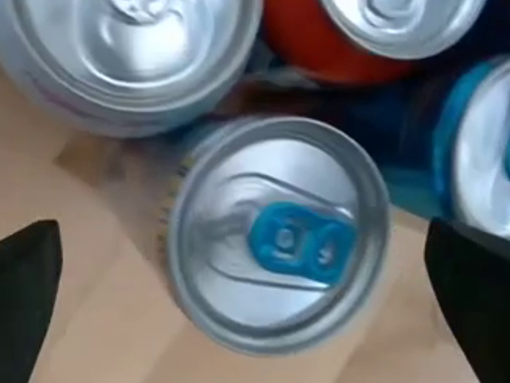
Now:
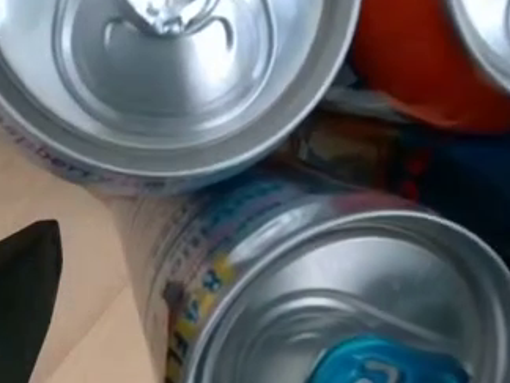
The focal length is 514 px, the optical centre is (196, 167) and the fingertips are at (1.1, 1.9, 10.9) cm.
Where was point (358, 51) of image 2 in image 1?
[270, 34]
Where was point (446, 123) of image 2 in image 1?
[338, 80]
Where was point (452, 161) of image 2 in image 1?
[350, 116]
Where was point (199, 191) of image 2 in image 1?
[168, 135]
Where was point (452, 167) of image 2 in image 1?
[350, 120]
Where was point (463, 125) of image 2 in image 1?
[349, 80]
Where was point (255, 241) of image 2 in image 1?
[205, 144]
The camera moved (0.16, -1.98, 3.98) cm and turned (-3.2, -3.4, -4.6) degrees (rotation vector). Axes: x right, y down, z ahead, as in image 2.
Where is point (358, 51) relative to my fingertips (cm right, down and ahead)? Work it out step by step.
Same point in image 1: (270, 34)
Lens distortion: small
Corrected for the turn = (270, 34) rotated by (3.2, 3.4, 4.6) degrees = (315, 9)
Parallax in x = 315 − 358 = -43 px
Pixels from centre = 315 − 196 = 119 px
Depth = (focal length × move right − pixels from centre × move ahead) / parallax = (514 × 0.16 − 119 × 3.98) / (-43) = (82.24 − 473.62) / (-43) = -391.38 / (-43) = 9.1 cm
Right of the camera = (x − centre x) × depth / focal length = (358 − 196) × 9.1 / 514 = 2.9 cm
Down from the camera = (y − centre y) × depth / focal length = (51 − 167) × 9.1 / 514 = -2.1 cm
Offset = (right, down, depth) − fingertips = (2.9, -2.1, 9.1) − (1.1, 1.9, 10.9) = (1.8, -4.0, -1.8) cm
Between the fingers? no
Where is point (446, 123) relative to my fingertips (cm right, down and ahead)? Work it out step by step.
Same point in image 1: (338, 80)
Lens distortion: small
Corrected for the turn = (338, 80) rotated by (3.2, 3.4, 4.6) degrees = (381, 62)
Parallax in x = 381 − 446 = -65 px
Pixels from centre = 381 − 196 = 185 px
Depth = (focal length × move right − pixels from centre × move ahead) / parallax = (514 × 0.16 − 185 × 3.98) / (-65) = (82.24 − 736.3) / (-65) = -654.06 / (-65) = 10.1 cm
Right of the camera = (x − centre x) × depth / focal length = (446 − 196) × 10.1 / 514 = 4.9 cm
Down from the camera = (y − centre y) × depth / focal length = (123 − 167) × 10.1 / 514 = -0.9 cm
Offset = (right, down, depth) − fingertips = (4.9, -0.9, 10.1) − (1.1, 1.9, 10.9) = (3.8, -2.8, -0.8) cm
Between the fingers? no
